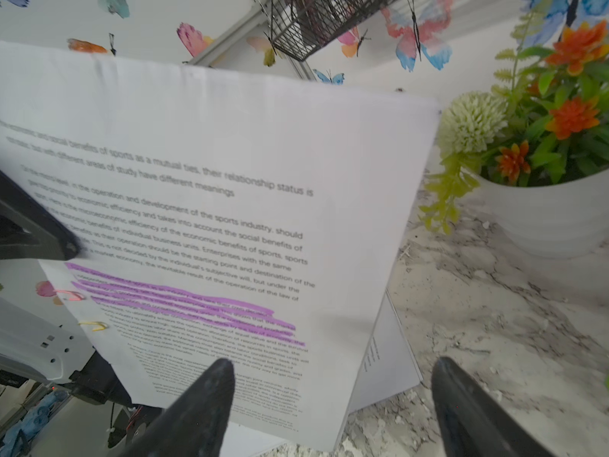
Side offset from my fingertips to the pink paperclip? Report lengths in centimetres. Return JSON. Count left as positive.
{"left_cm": 15.9}

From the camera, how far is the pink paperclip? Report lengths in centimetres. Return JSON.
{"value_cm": 16.3}

